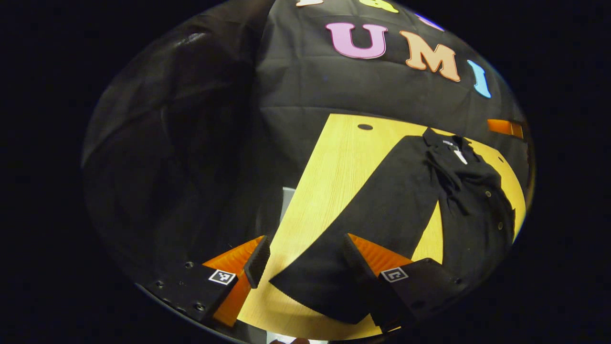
Input: What's the camera-distance offset of the point at 272,191 beyond the point at 337,235, in centimeters? Use a full sentence.
Output: How much farther the point at 272,191 is than the point at 337,235 from the camera: 80.3 cm.
Input: Estimate the distance from the camera to the point at 285,250. Report lengths in centimeters. Use a full sentence.
Output: Looking through the camera, the point at 285,250 is about 16.8 cm away.
Input: Please report the distance between the lens and the point at 254,194. Report lengths in centimeters. Use a full sentence.
Output: Along the camera's viewing axis, the point at 254,194 is 72.6 cm out.
Input: Looking at this photo, is the point at 204,79 or the point at 414,104 farther from where the picture was taken? Use a full sentence.
Output: Of the point at 204,79 and the point at 414,104, the one with the larger depth is the point at 414,104.
Input: What depth does the camera see the point at 305,282 at, in centimeters? Use a full sentence.
Output: Relative to the camera, the point at 305,282 sits at a depth of 12.8 cm.
